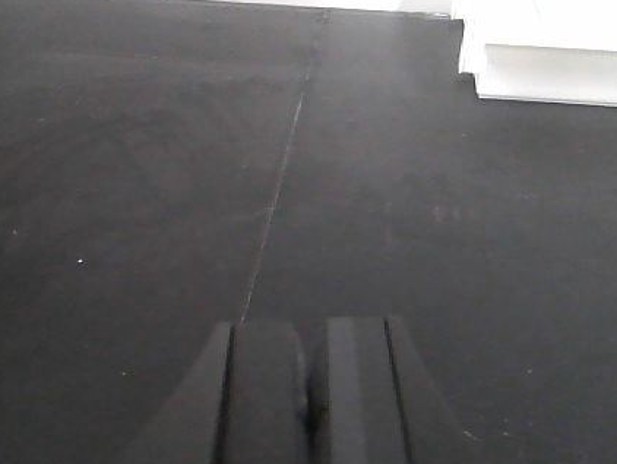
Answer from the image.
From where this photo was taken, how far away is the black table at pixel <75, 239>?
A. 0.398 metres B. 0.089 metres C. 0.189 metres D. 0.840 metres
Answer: A
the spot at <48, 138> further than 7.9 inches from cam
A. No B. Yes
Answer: B
